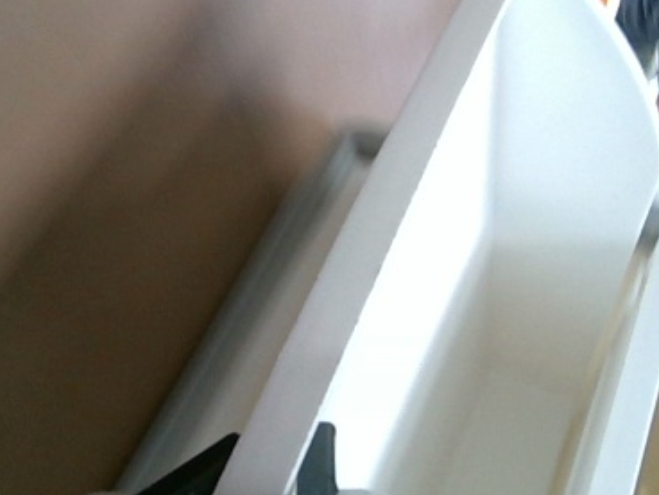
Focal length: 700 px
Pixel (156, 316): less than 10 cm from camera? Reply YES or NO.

NO

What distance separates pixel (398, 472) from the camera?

27.8 cm

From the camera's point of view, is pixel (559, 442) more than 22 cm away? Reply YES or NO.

YES

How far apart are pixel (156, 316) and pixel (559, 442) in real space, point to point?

19.0 cm

